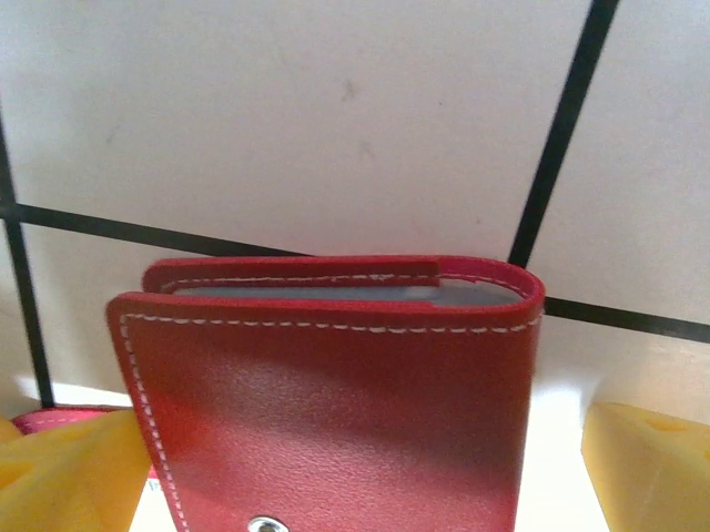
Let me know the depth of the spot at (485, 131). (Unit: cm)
Roughly 7.2 centimetres

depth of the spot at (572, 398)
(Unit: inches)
Roughly 3.7 inches

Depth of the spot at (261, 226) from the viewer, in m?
Roughly 0.083 metres

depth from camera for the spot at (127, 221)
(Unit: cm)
Roughly 8.5 centimetres

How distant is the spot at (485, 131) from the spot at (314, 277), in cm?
Roughly 3.9 centimetres

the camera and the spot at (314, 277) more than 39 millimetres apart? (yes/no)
Yes

